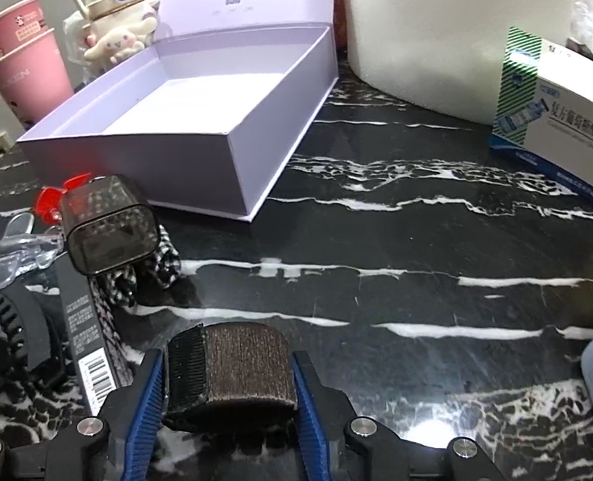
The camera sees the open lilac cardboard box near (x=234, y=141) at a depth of 16.9 centimetres.
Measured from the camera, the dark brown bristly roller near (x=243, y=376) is 8.7 centimetres away.
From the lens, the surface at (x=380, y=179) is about 21.9 centimetres away.
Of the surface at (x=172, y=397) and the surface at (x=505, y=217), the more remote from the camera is the surface at (x=505, y=217).
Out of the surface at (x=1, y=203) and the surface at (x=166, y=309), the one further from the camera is the surface at (x=1, y=203).
